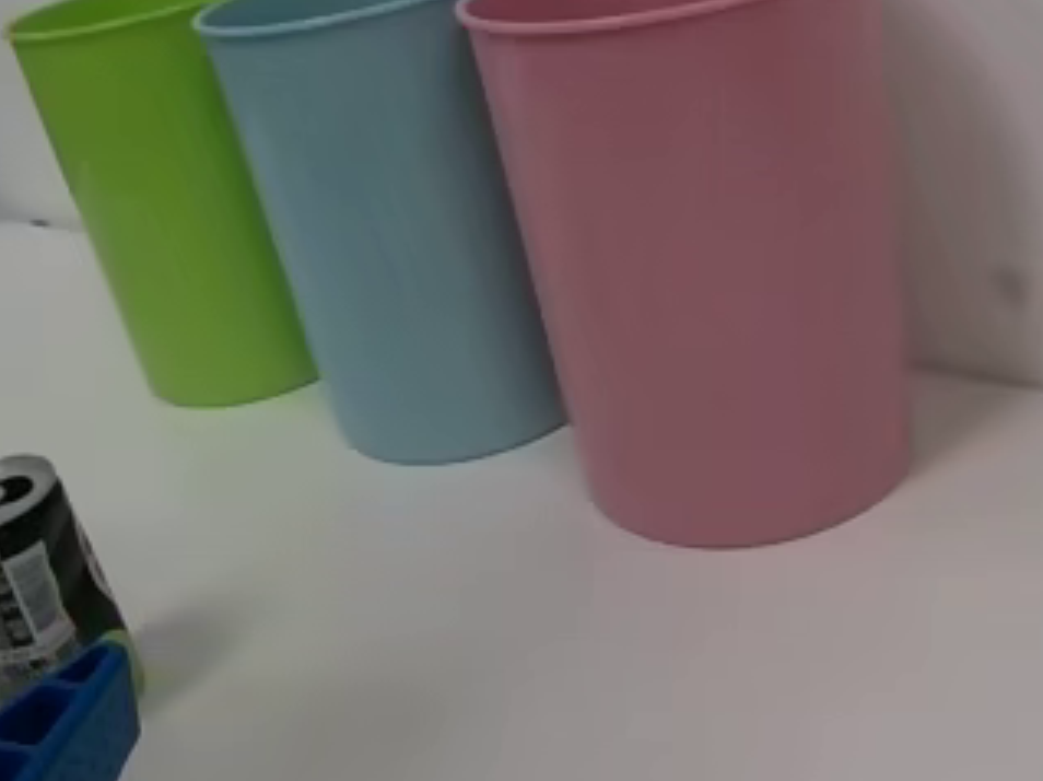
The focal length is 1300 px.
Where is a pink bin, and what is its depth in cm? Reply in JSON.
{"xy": [703, 185], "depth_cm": 45.5}
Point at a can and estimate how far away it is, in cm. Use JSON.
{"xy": [11, 559], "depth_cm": 45.0}
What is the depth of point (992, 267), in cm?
58.1
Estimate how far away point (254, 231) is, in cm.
69.4
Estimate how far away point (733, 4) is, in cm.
42.5
